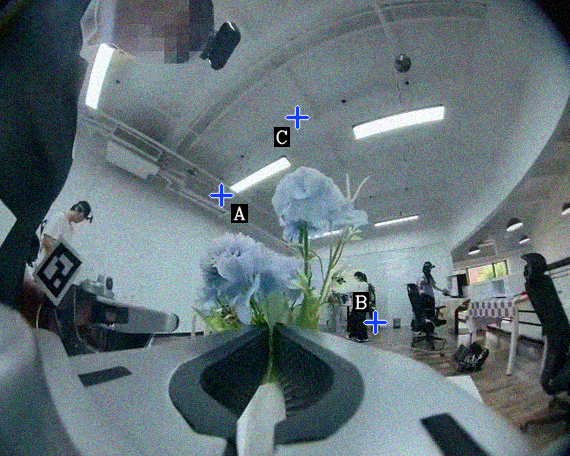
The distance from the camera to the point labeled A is 13.1ft.
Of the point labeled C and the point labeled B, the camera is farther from the point labeled B.
